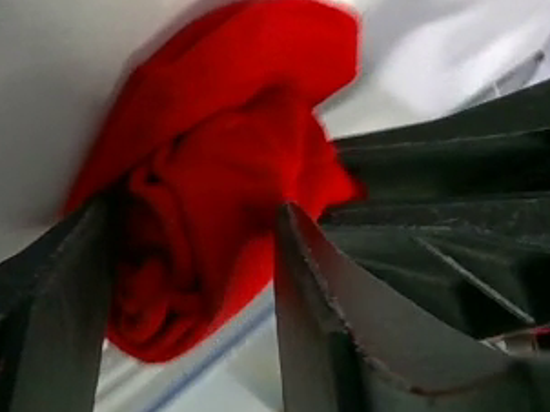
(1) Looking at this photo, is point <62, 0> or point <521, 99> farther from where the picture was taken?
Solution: point <521, 99>
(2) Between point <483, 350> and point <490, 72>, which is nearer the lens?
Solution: point <483, 350>
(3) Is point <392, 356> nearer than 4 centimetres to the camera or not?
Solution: no
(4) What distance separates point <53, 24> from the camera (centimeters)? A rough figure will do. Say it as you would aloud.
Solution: eleven centimetres
